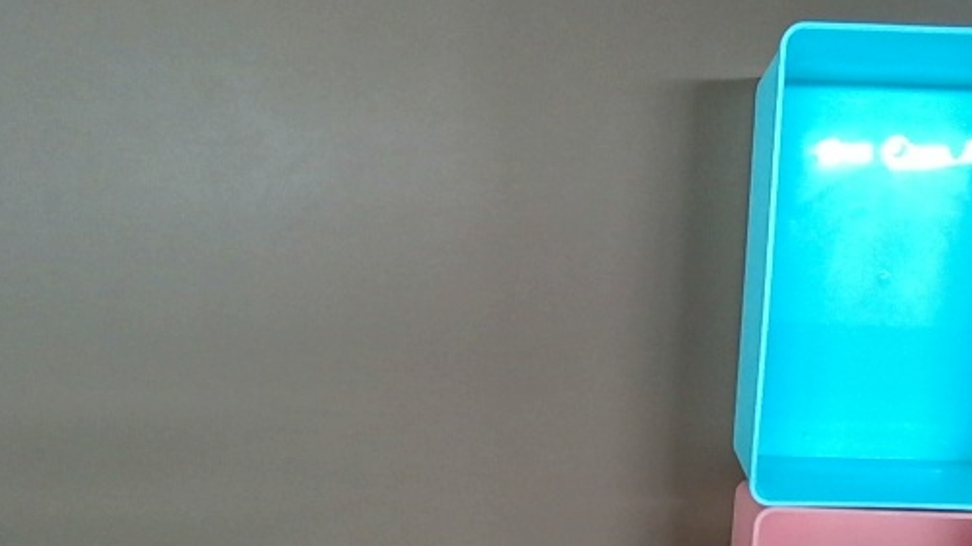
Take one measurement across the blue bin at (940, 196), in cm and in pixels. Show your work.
Physical size ≈ 32.5 cm
Edge pixels: (927, 506), (957, 27)
Apparent size = √((957 − 927)² + (506 − 27)²) = 480 px
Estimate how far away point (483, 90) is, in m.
0.576
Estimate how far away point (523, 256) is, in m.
0.596
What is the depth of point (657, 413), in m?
0.615
